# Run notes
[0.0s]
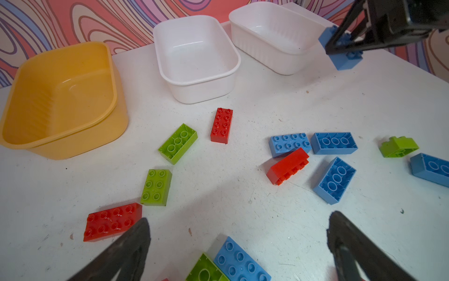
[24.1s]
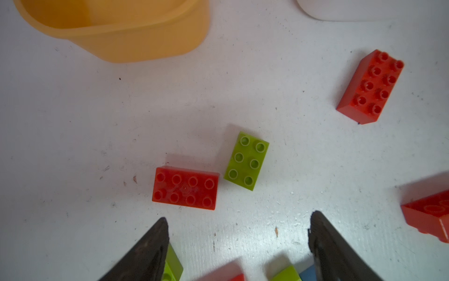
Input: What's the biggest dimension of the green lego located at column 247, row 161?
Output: ~47 mm
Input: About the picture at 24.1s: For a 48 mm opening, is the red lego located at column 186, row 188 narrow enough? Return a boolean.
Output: true
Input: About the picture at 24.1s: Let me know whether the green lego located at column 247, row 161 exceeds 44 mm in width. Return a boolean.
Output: false
